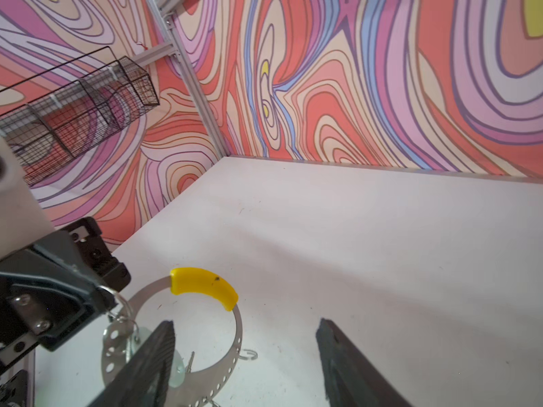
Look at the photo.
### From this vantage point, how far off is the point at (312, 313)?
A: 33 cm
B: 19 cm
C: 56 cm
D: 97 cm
A: 33 cm

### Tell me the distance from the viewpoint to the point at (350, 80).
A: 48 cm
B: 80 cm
A: 48 cm

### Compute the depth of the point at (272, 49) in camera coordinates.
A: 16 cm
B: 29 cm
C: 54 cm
C: 54 cm

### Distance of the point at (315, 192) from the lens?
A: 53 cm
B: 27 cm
A: 53 cm

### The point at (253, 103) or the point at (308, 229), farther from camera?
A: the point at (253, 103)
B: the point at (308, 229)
A: the point at (253, 103)

